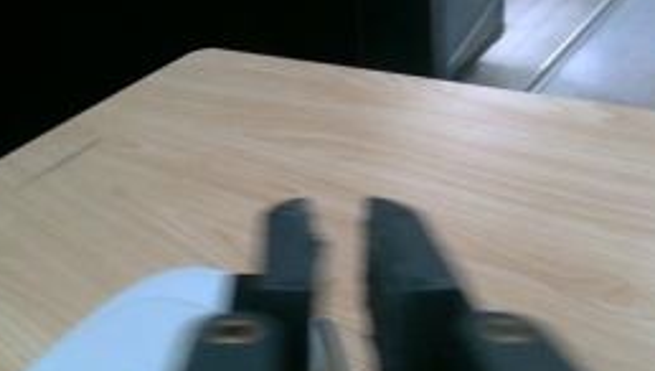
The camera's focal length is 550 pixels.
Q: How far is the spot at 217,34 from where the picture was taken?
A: 109 cm.
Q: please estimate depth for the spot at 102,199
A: 42 cm.
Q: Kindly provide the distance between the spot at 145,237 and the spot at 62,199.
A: 11 cm.
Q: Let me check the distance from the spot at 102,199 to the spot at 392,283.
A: 38 cm.
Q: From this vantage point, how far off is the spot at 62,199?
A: 42 cm.
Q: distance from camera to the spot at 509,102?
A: 44 cm.
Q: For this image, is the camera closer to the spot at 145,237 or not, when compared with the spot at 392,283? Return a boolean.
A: False
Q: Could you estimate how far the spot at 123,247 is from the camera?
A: 36 cm.
